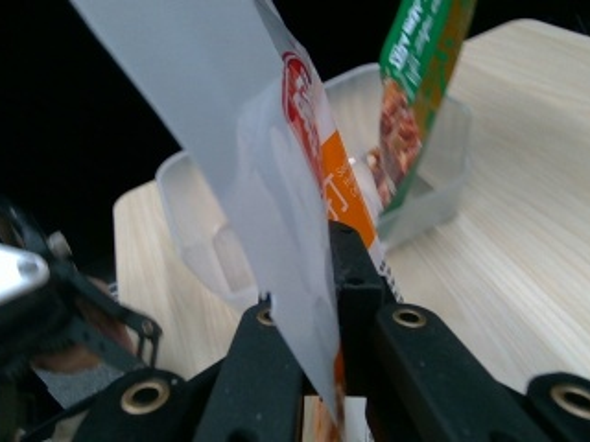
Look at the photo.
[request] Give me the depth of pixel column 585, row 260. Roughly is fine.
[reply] around 30 cm
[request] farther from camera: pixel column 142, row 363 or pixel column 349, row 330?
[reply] pixel column 142, row 363
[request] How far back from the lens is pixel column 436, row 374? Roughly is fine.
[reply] around 6 cm
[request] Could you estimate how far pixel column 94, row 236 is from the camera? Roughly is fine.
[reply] around 112 cm
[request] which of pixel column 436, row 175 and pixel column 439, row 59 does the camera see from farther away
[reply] pixel column 436, row 175
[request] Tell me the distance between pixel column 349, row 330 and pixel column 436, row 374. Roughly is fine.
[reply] around 2 cm
